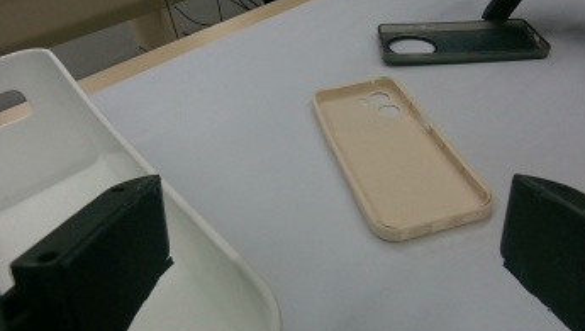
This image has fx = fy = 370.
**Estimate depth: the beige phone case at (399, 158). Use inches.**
11.0 in.

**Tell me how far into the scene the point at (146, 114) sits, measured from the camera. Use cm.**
36.3 cm.

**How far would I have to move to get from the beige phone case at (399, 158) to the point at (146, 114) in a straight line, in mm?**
243 mm.

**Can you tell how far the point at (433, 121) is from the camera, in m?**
0.310 m.

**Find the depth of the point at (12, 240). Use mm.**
258 mm.

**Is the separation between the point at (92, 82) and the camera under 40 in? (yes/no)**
Yes.

